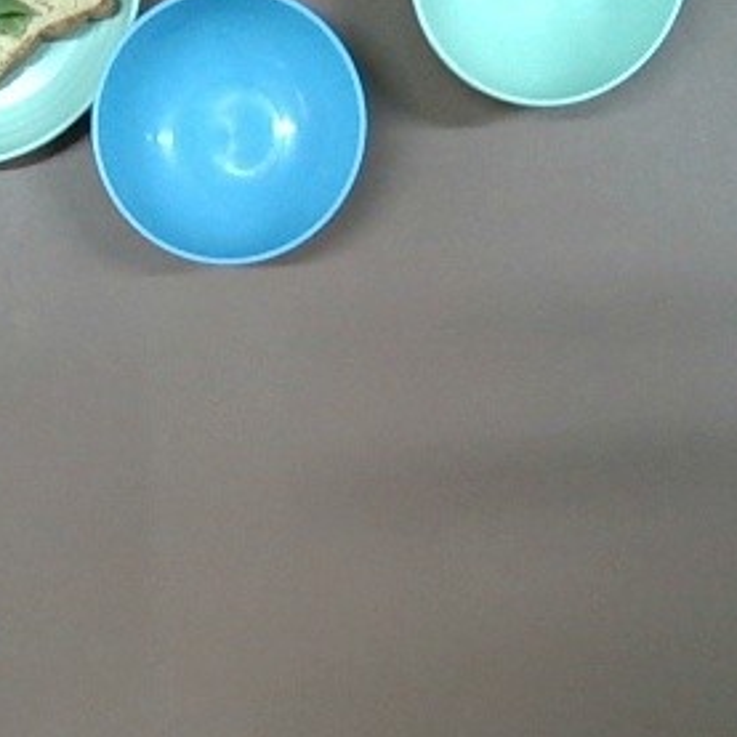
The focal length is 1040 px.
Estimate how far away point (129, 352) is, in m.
0.58
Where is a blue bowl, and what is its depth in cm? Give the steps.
Location: (232, 123)
Edge pixels: (155, 240), (307, 12)
Span in the image = sqrt((307 - 155)^2 + (240 - 12)^2) = 274 px
Real span: about 13.4 cm
Depth = focal length * real span / span in the image = 1040 * 13.4 / 274 = 50.9 cm
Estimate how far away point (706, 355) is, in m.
0.58
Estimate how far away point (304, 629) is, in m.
0.61
